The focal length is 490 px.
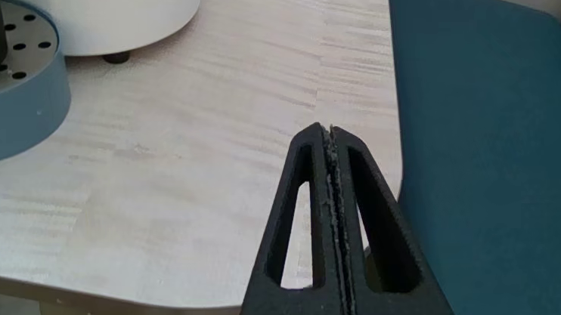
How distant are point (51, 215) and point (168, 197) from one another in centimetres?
6.8

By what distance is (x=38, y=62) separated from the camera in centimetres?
30.4

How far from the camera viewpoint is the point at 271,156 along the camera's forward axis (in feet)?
1.143

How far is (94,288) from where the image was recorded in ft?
0.846

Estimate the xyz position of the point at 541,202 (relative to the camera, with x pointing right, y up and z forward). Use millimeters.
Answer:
(429, -75, 799)

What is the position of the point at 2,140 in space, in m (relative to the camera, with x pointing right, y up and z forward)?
(-0.170, 0.011, 0.298)

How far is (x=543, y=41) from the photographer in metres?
1.192

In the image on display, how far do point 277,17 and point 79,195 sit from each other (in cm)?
27.2

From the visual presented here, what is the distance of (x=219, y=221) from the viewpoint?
0.987 feet

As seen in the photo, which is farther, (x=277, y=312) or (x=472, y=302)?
(x=472, y=302)

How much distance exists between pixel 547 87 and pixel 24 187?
3.478ft

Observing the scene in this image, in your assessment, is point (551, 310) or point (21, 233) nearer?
point (21, 233)

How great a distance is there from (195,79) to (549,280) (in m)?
0.591

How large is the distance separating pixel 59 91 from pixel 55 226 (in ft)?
0.317

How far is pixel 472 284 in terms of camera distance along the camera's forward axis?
2.197 ft

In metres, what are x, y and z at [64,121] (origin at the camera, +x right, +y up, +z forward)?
(-0.149, 0.025, 0.338)

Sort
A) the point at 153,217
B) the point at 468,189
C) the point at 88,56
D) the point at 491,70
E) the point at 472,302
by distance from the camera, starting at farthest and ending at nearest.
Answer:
the point at 491,70, the point at 468,189, the point at 472,302, the point at 88,56, the point at 153,217

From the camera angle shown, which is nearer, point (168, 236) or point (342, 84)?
point (168, 236)

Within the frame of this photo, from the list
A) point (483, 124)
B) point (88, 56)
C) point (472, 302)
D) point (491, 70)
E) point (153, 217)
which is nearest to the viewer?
point (153, 217)

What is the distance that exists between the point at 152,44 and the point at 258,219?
0.199 metres

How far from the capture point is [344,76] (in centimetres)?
43.3

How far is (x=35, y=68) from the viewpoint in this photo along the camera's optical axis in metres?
0.300

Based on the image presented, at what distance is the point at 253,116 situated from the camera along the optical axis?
0.375 meters
